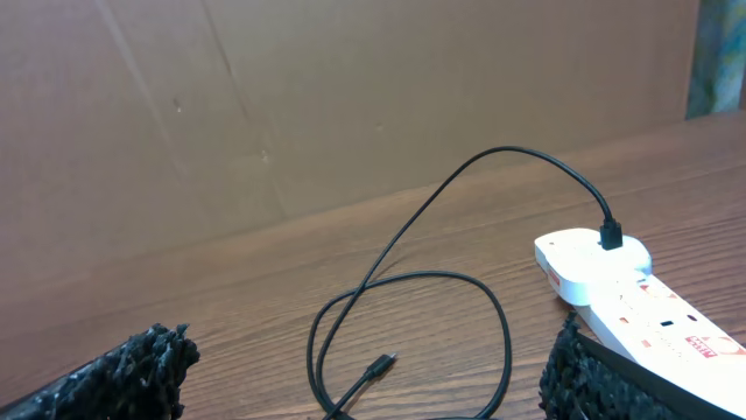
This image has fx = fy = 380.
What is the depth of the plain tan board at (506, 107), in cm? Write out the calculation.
Actual span ≈ 68.1 cm
Edges: (248, 107), (684, 107)
Span in the image = 684 - 248 = 436 px
Depth = focal length * actual span / span in the image = 380 * 68.1 / 436 = 59.4 cm
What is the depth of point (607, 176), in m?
0.502
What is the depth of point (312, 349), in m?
0.363
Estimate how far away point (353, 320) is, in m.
0.385
